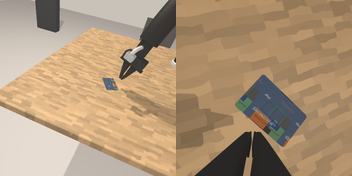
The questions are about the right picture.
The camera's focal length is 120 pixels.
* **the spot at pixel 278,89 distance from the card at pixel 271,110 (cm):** 3.0
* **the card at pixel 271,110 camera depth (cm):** 15.4
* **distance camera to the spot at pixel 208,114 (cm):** 13.7
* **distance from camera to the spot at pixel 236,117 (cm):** 14.4
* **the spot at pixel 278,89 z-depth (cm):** 15.7
